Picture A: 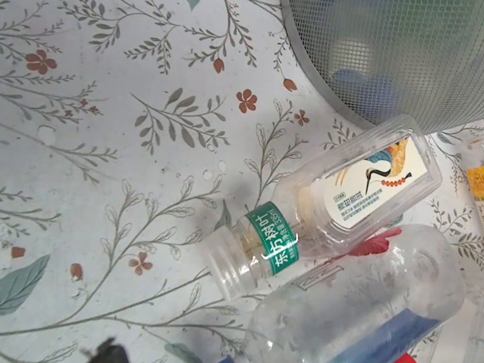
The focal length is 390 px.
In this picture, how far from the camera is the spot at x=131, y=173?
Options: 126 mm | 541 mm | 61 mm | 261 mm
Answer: 261 mm
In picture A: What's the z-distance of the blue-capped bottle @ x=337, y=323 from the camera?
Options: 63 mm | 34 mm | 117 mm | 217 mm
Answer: 217 mm
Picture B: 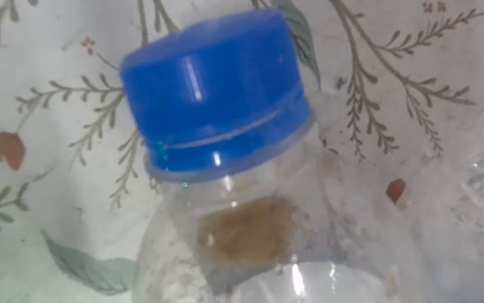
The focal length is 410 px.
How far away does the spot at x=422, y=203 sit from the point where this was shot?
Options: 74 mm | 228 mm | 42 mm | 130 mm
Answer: 130 mm
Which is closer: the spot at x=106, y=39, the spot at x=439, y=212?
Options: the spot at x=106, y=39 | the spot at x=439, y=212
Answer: the spot at x=106, y=39
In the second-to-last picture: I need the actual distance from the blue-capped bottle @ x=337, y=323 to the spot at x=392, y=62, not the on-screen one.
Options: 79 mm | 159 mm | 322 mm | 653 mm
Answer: 159 mm
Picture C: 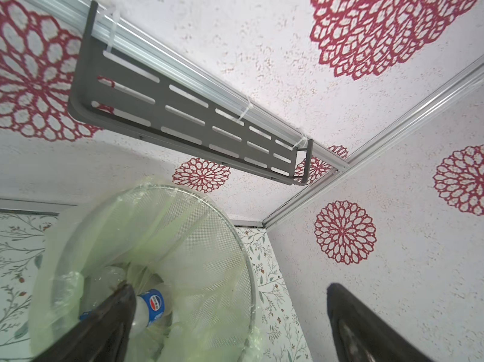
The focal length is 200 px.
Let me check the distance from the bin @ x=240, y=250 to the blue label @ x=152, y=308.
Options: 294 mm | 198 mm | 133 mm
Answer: 198 mm
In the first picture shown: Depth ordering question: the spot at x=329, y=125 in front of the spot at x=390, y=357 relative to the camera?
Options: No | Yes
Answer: No
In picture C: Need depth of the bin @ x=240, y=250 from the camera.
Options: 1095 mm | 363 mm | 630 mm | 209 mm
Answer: 363 mm
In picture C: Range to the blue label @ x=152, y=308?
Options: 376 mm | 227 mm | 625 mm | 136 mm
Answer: 376 mm
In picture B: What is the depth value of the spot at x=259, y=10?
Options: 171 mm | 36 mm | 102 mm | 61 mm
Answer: 102 mm
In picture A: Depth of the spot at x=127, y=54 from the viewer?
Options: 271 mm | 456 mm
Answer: 271 mm
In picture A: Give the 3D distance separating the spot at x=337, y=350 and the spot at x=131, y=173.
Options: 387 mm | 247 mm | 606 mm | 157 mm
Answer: 157 mm
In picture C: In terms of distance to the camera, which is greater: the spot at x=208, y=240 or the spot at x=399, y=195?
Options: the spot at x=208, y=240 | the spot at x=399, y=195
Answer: the spot at x=399, y=195
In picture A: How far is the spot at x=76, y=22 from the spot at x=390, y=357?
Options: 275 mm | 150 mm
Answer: 275 mm
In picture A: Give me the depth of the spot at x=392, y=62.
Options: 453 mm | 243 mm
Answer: 243 mm
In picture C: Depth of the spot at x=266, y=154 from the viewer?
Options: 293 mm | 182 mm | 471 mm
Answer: 471 mm
